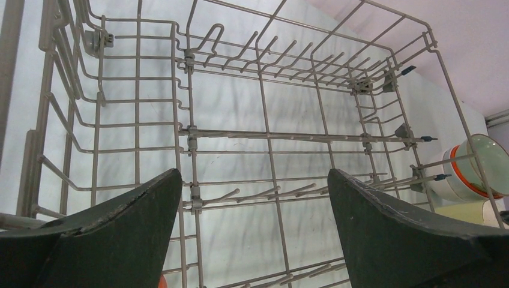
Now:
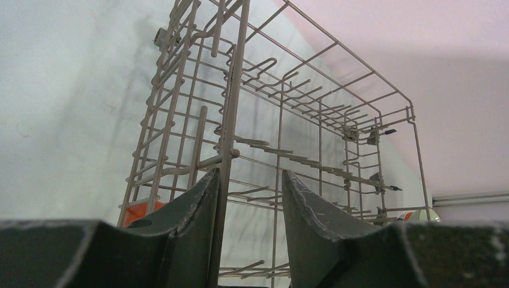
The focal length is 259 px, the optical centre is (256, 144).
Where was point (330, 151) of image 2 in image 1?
[337, 114]
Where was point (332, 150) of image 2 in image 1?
[340, 111]
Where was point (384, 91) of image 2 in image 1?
[387, 21]
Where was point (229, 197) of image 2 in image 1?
[215, 204]
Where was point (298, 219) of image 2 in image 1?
on the gripper
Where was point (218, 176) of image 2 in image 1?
on the gripper
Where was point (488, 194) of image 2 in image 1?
out of view
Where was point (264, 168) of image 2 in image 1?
[255, 156]
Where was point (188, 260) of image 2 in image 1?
on the gripper
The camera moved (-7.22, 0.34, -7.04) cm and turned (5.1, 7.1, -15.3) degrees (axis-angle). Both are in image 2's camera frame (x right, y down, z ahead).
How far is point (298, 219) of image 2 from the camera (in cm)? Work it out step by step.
Match in image 1: it moves with the camera, so can't triangulate
Depth by eye ≈ 8.9 cm
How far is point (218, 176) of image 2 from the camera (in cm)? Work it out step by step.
Match in image 1: it moves with the camera, so can't triangulate
Depth by eye ≈ 13.2 cm
